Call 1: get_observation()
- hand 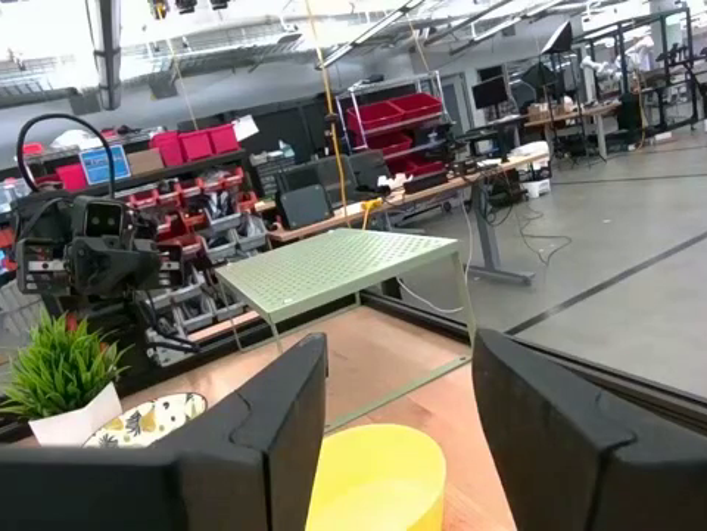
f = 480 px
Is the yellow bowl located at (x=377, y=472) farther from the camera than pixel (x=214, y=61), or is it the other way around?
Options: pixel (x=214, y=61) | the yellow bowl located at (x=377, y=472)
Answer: pixel (x=214, y=61)
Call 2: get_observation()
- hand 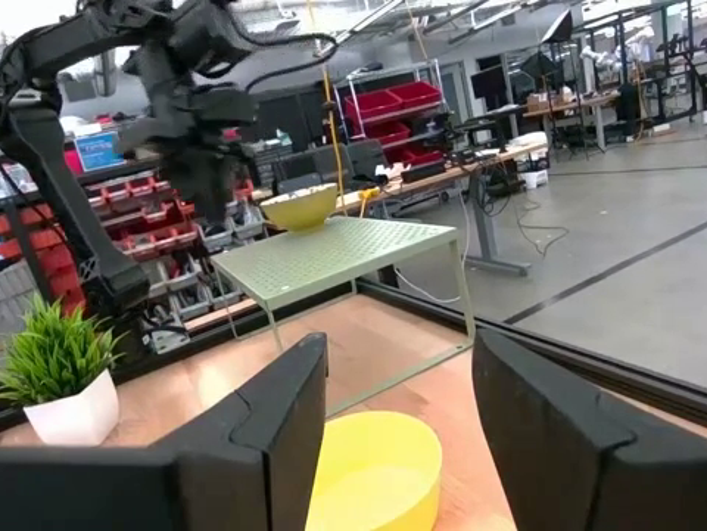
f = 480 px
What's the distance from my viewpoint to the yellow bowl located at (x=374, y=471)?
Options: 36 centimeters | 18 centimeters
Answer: 36 centimeters
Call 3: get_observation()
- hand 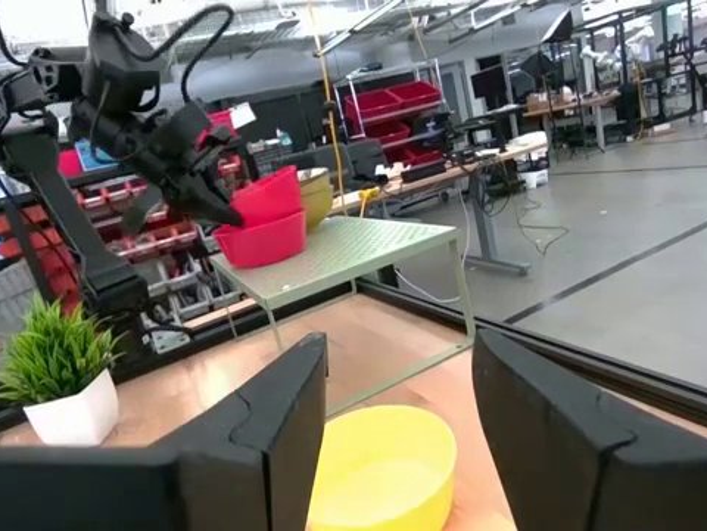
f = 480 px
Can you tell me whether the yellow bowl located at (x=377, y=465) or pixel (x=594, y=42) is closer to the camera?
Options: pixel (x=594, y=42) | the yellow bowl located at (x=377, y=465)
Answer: the yellow bowl located at (x=377, y=465)
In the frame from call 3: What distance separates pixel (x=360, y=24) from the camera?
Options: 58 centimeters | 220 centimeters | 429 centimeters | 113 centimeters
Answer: 429 centimeters
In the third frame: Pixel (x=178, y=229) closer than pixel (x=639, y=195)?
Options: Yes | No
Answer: Yes
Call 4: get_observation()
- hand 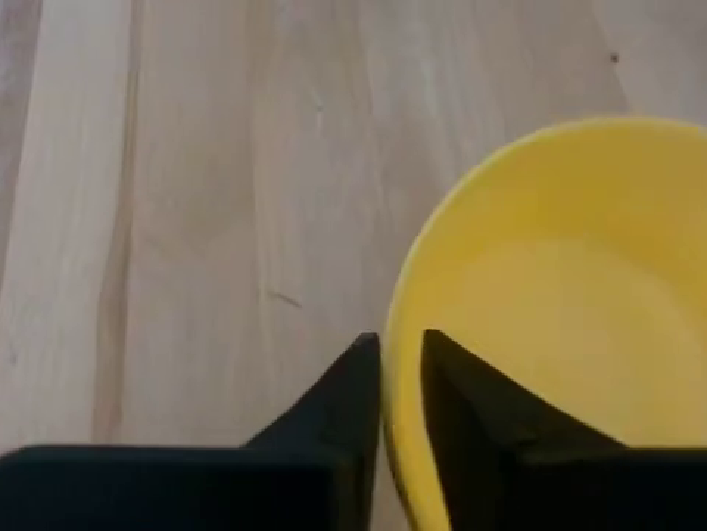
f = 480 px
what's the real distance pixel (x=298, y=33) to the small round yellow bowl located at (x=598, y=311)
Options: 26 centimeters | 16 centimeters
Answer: 16 centimeters
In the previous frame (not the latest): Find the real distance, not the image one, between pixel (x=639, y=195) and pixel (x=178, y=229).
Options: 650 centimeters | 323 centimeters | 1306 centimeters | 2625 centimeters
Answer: 323 centimeters
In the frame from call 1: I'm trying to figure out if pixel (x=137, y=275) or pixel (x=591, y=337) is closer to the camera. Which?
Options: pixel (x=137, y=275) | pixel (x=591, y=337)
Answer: pixel (x=137, y=275)
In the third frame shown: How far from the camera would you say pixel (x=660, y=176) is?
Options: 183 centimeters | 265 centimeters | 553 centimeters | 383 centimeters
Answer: 383 centimeters
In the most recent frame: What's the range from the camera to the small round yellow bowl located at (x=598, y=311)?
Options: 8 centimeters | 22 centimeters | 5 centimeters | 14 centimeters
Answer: 14 centimeters
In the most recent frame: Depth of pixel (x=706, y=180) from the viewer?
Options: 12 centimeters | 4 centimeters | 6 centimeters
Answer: 12 centimeters
